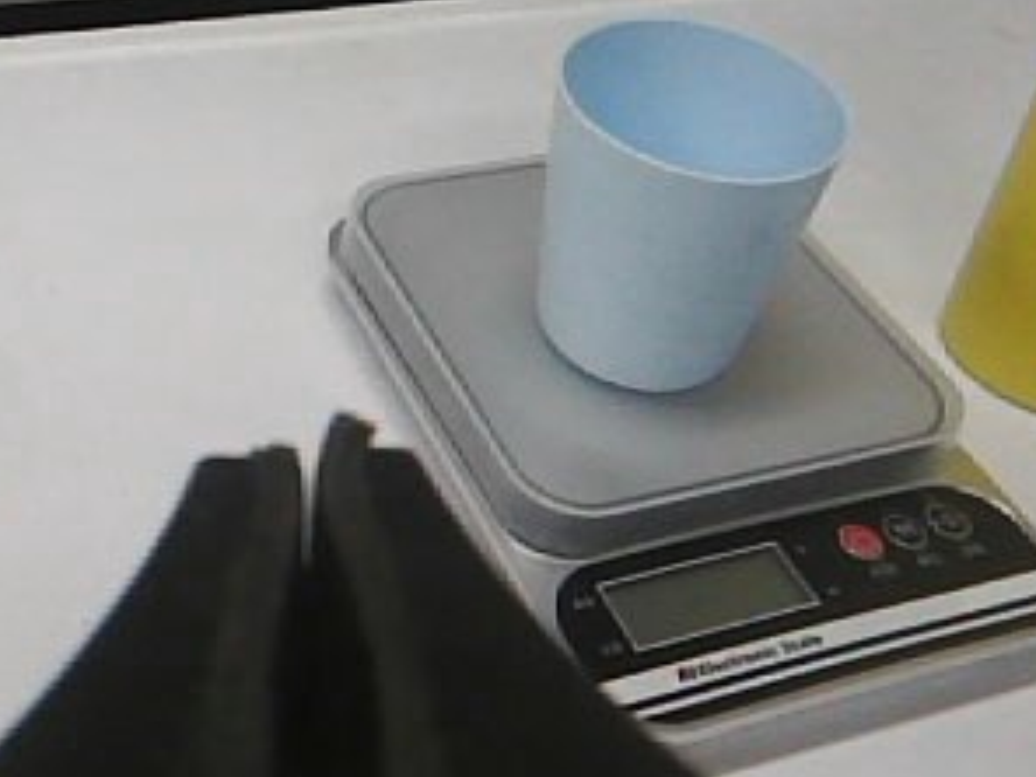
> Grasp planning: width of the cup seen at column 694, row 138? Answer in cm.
Approx. 6.6 centimeters
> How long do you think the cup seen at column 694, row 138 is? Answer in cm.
Approx. 10.0 centimeters
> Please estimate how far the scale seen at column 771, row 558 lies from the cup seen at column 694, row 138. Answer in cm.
Approx. 11.4 centimeters
